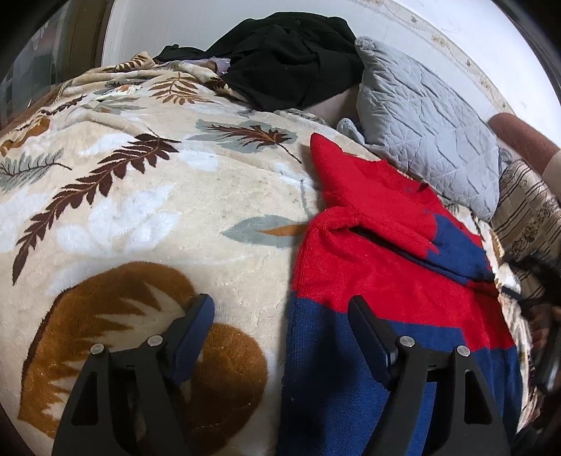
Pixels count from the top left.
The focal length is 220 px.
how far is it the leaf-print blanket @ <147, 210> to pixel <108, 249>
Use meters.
0.041 meters

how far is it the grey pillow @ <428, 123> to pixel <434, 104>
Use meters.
0.081 meters

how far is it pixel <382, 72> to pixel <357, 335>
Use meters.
0.510 meters

